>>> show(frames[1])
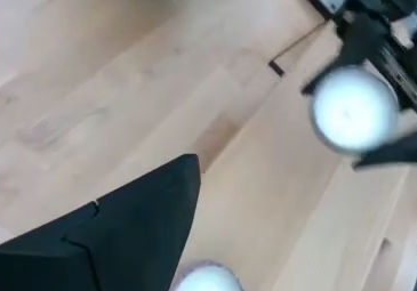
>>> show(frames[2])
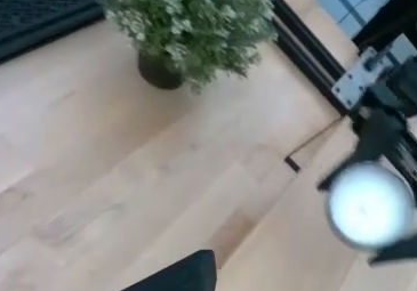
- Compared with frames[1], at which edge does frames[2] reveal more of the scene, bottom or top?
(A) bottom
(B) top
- (B) top
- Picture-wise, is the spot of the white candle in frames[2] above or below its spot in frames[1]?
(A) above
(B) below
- (B) below
